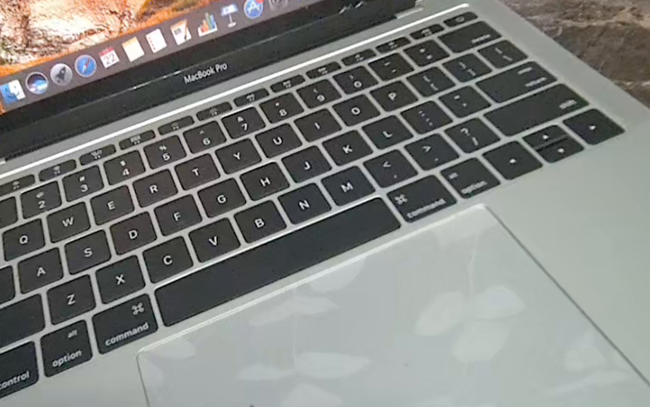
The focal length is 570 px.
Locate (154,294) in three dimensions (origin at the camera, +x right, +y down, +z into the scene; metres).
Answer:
(-0.065, 0.032, 0.207)

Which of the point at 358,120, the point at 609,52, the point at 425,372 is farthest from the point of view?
the point at 609,52

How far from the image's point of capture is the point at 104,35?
258 mm

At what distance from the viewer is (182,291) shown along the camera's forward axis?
20.7 centimetres

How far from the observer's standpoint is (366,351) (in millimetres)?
191

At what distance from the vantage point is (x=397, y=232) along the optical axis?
0.731ft

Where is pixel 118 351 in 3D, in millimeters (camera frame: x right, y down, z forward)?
(-73, 49, 190)

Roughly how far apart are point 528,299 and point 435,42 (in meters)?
0.150

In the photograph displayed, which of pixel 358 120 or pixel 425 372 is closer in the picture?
pixel 425 372

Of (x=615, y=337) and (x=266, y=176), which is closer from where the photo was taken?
(x=615, y=337)

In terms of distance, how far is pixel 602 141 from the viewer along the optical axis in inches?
9.87

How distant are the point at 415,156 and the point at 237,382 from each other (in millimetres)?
120

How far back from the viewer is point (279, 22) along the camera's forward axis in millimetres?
294

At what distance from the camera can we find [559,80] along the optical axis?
0.280m

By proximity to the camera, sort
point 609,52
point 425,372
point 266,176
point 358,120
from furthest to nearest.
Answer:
point 609,52 → point 358,120 → point 266,176 → point 425,372

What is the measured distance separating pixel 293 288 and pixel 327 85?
0.389ft

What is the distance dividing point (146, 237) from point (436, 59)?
167 millimetres

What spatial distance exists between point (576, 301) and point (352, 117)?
12.1cm

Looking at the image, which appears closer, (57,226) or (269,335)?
(269,335)

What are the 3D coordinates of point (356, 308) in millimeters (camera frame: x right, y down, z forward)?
(9, 34, 202)

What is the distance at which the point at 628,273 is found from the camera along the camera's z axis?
0.684ft

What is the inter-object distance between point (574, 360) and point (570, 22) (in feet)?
0.625

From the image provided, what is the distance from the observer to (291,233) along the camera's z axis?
22.4 cm
